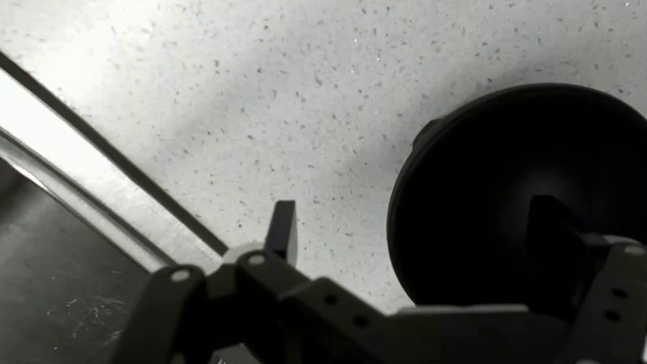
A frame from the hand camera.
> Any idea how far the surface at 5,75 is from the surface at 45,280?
27.1cm
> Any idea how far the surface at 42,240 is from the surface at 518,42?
42.1cm
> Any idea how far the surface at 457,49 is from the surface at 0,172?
36.4cm
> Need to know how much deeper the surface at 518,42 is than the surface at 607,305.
12.7cm
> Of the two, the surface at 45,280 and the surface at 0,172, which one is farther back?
The surface at 45,280
